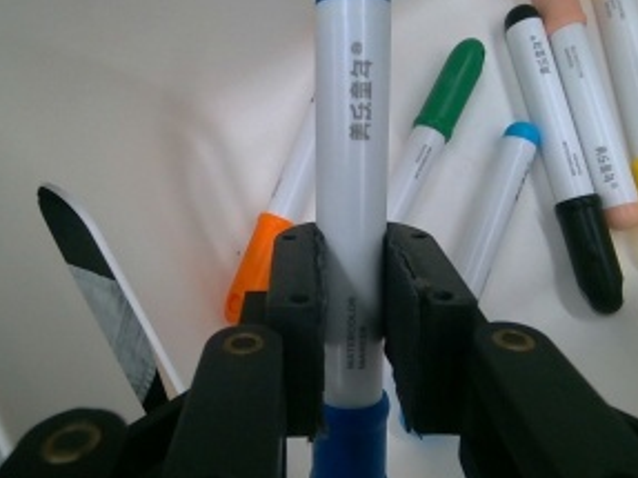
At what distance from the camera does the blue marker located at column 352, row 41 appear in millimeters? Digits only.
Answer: 94
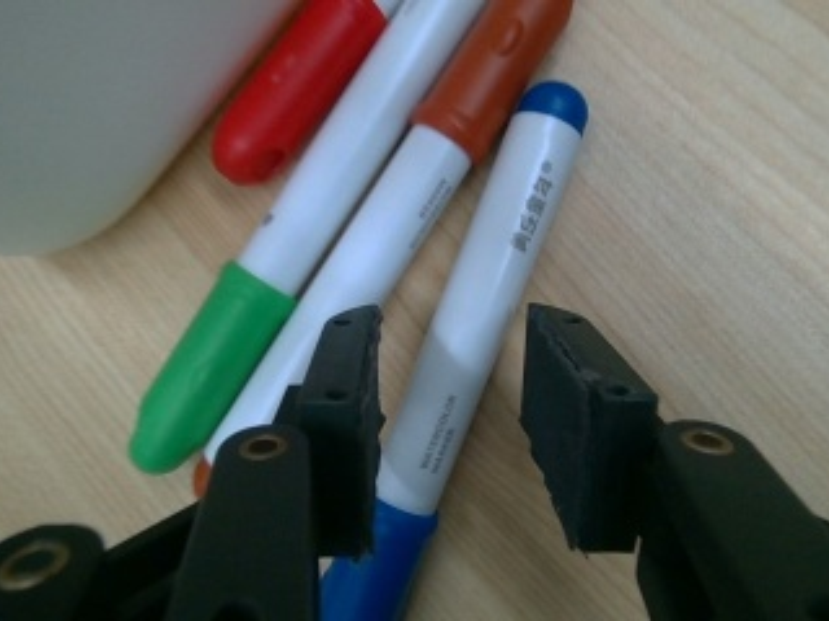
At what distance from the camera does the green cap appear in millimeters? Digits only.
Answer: 113
